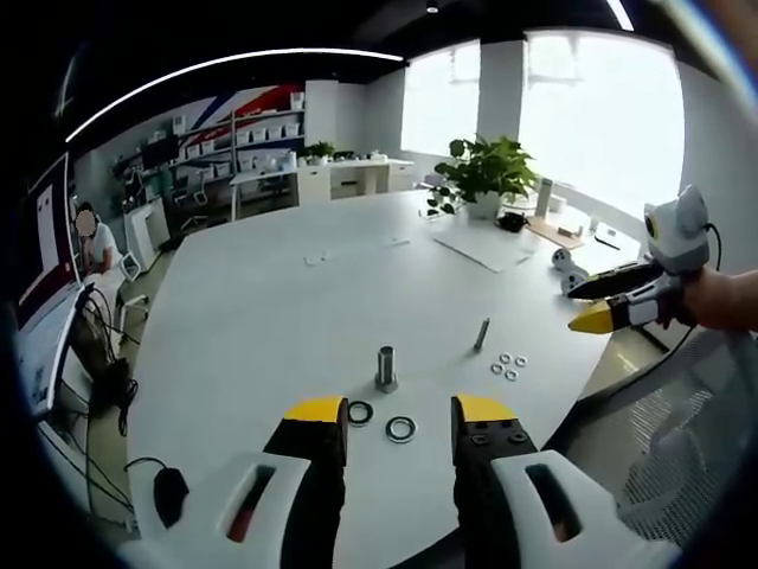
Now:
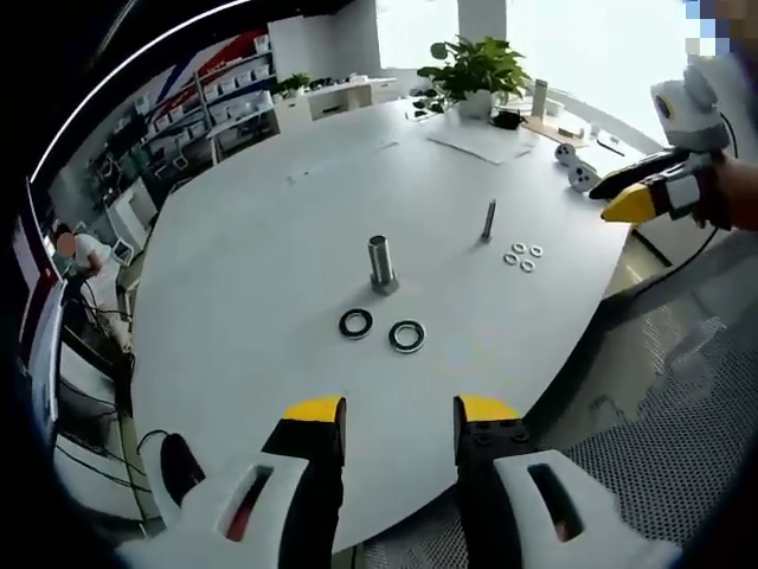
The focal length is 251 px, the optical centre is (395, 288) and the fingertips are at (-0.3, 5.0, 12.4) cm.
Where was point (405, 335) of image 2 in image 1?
[399, 428]
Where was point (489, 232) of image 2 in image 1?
[481, 344]
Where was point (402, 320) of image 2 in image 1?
[398, 416]
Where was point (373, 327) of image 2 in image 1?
[373, 418]
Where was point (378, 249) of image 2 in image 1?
[386, 358]
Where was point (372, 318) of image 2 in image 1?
[373, 410]
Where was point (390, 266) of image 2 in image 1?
[393, 370]
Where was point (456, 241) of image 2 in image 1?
[452, 349]
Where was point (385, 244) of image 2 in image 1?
[392, 354]
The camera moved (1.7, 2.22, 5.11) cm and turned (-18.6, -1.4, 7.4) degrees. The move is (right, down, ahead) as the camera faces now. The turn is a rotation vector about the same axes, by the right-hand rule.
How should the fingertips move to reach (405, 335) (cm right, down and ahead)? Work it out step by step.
Same point in image 1: (399, 428)
Lens distortion: too large to triangulate
Depth ≈ 24.9 cm
Right of the camera ≈ 0.9 cm
Down from the camera ≈ 4.8 cm
Offset = (right, down, depth) - fingertips = (0.9, 4.8, 24.9) - (-0.3, 5.0, 12.4) = (1.2, -0.2, 12.5) cm
Is that point where the fingertips would close? no
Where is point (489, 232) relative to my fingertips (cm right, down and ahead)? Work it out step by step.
Same point in image 1: (481, 344)
Lens distortion: too large to triangulate
Depth ≈ 31.6 cm
Right of the camera ≈ 12.6 cm
Down from the camera ≈ -7.5 cm
Offset = (right, down, depth) - fingertips = (12.6, -7.5, 31.6) - (-0.3, 5.0, 12.4) = (12.9, -12.5, 19.2) cm
Is that point where the fingertips would close? no
